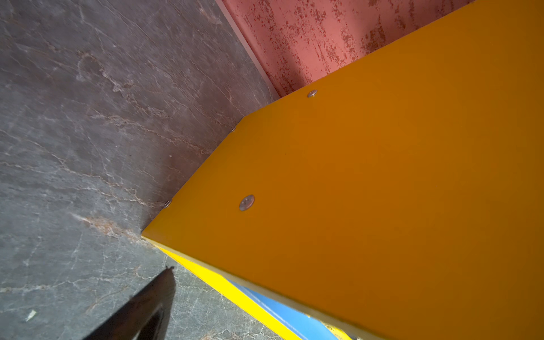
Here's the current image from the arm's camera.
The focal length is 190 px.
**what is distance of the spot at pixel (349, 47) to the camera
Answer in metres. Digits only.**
0.291

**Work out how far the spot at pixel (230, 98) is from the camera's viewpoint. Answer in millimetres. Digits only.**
289

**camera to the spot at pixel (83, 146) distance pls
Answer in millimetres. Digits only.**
167

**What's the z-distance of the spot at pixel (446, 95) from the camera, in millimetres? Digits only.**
84

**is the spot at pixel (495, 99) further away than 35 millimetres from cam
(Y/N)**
Y.

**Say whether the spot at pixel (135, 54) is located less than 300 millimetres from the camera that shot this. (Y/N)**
Y.

